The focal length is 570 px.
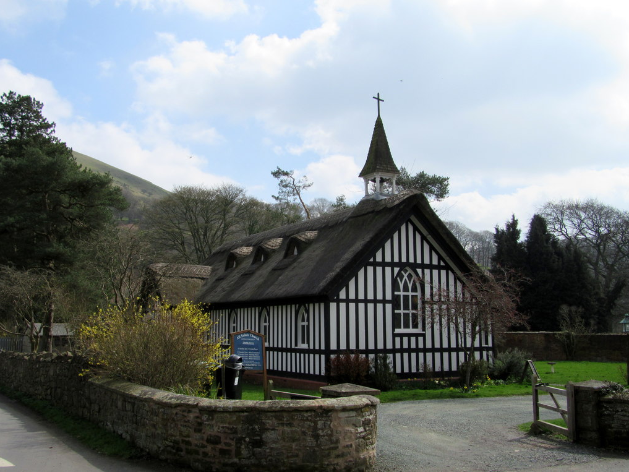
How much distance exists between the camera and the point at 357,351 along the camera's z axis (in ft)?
59.1

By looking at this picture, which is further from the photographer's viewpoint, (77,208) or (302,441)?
(77,208)

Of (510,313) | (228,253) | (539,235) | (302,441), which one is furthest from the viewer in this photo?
(539,235)

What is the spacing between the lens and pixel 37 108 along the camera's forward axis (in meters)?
35.1

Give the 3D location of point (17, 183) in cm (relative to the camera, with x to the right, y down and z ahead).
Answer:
(-1630, -288, 3138)

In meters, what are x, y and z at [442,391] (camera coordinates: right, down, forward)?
(3.85, 4.69, 17.24)

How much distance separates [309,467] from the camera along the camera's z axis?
24.5 ft

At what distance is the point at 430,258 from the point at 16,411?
13300 mm

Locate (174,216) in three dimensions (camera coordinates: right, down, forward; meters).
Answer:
(-10.87, -1.53, 44.34)

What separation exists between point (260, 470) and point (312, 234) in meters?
15.9

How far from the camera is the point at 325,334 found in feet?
58.1

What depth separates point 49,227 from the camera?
3209 centimetres

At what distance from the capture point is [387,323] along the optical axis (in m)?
18.7

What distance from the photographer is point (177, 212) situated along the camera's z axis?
146 feet

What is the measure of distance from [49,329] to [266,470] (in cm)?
2532

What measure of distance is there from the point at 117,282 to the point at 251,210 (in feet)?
73.4

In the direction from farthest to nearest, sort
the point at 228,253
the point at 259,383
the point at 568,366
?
the point at 228,253 > the point at 568,366 > the point at 259,383

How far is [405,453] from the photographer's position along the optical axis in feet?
30.4

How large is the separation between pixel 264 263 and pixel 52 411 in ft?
41.2

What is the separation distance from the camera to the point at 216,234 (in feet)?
148

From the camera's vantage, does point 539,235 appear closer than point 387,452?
No

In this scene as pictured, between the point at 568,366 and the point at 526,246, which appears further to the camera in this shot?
the point at 526,246

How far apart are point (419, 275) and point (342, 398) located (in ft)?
39.5
